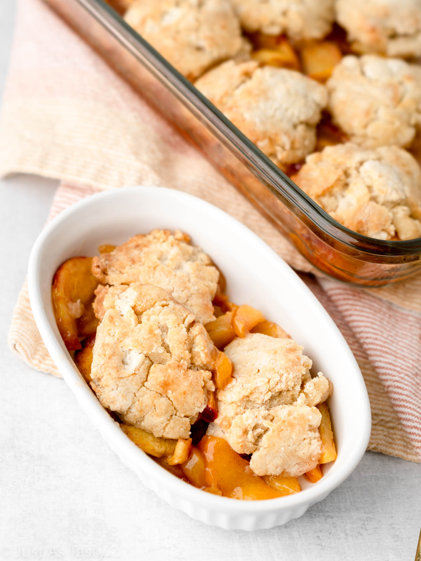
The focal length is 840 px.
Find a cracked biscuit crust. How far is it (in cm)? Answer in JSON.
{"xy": [153, 362], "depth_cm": 33.7}
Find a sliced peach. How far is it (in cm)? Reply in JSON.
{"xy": [72, 296], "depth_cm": 36.1}
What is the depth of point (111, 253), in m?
0.377
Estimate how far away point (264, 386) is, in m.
0.336
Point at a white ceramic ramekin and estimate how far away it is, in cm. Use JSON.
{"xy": [244, 288], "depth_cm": 38.7}
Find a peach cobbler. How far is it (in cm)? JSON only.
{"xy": [193, 369], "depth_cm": 34.0}
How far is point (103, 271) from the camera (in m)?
0.371
